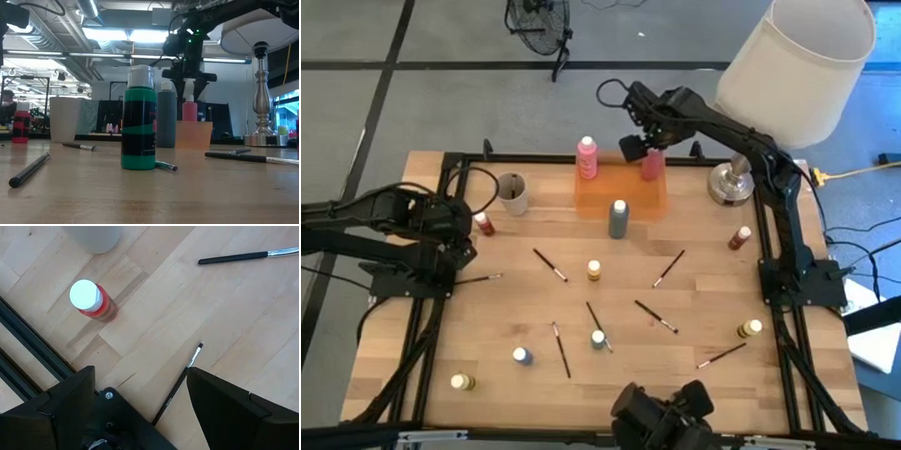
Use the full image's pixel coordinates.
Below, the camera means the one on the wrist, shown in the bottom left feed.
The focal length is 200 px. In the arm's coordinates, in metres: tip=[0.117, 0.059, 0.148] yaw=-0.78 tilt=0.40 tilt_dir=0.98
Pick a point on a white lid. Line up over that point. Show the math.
White lid: pixel (87, 296)
Spot straight below the gripper: (139, 359)
Offset right in the image ≈ -0.046 m
Offset up in the image ≈ 0.061 m
Image right, in the arm's axes = (cos(yaw), sin(yaw)) = (cos(-0.78), sin(-0.78)) = (0.711, -0.703)
Image up, in the arm's axes = (-sin(yaw), cos(yaw)) = (0.703, 0.711)
Move = offset right × image right + offset up × image up = -0.046 × (0.711, -0.703) + 0.061 × (0.703, 0.711) = (0.010, 0.076) m
New position = tip + move = (0.117, 0.059) + (0.010, 0.076) = (0.127, 0.135) m
Distance to move = √(0.010² + 0.076²) = 0.077 m
Lined up to begin with (within 0.02 m)? 0.077 ≥ 0.02, so no
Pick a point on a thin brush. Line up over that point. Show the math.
Thin brush: pixel (176, 386)
Spot straight below the gripper: (139, 359)
Offset right in the image ≈ 0.049 m
Offset up in the image ≈ -0.035 m
Image right, in the arm's axes = (cos(yaw), sin(yaw)) = (cos(-0.78), sin(-0.78)) = (0.711, -0.703)
Image up, in the arm's axes = (-sin(yaw), cos(yaw)) = (0.703, 0.711)
Move = offset right × image right + offset up × image up = 0.049 × (0.711, -0.703) + (-0.035) × (0.703, 0.711) = (0.010, -0.059) m
New position = tip + move = (0.117, 0.059) + (0.010, -0.059) = (0.127, 0.000) m
Distance to move = √(0.010² + (-0.059)²) = 0.060 m
Lined up to begin with (within 0.02 m)? 0.060 ≥ 0.02, so no
